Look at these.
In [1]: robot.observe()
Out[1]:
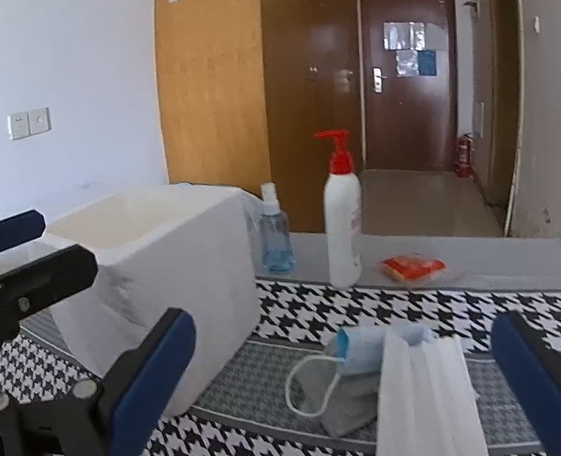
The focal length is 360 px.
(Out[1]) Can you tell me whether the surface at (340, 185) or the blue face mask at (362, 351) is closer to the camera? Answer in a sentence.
The blue face mask at (362, 351) is closer.
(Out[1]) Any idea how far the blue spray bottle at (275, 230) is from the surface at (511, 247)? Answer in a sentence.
It's about 37.2 cm.
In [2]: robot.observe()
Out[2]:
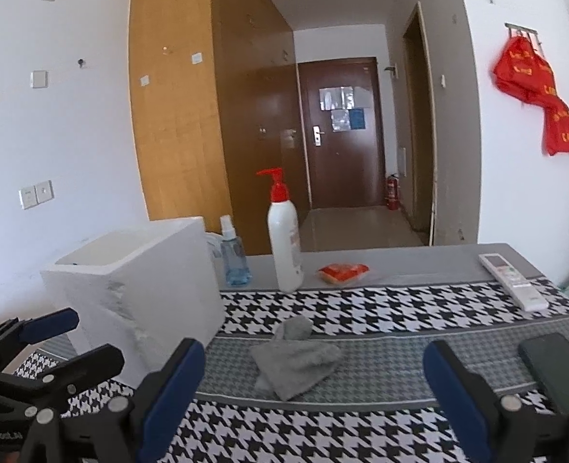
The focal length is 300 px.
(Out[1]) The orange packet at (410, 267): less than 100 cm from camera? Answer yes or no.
yes
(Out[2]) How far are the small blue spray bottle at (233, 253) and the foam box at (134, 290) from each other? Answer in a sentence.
That's roughly 26.7 cm.
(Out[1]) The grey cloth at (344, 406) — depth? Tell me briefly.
26.7 cm or so.
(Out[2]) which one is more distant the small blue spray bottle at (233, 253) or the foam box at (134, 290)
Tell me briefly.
The small blue spray bottle.
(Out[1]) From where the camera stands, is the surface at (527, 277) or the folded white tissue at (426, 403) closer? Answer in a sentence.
The folded white tissue at (426, 403) is closer.
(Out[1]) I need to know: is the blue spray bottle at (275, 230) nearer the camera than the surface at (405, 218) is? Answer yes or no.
yes
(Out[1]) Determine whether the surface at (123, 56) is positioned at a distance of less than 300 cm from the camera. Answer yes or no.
yes
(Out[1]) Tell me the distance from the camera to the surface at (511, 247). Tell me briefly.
Around 48.4 cm.
